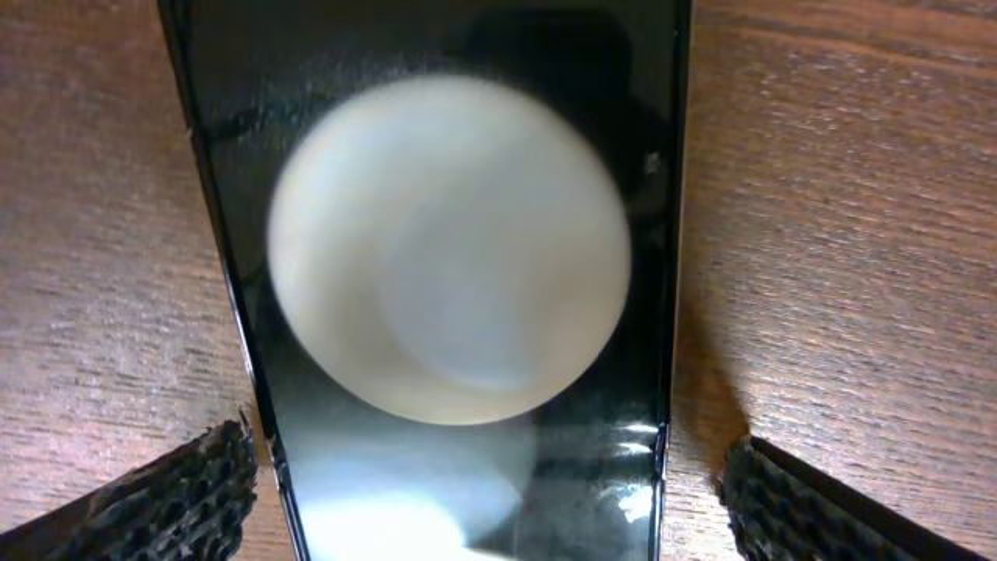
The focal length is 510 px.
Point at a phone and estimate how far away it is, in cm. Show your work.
Position in the image: (535, 485)
Endpoints: (226, 280), (676, 280)
Size in pixels = 676 - 226 = 450 px
Actual size ≈ 7.9 cm
Depth = focal length × actual size / size in pixels = 510 × 7.9 / 450 = 9.0 cm
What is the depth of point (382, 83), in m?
0.076
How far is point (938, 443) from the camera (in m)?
0.097
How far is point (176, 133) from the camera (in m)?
0.083
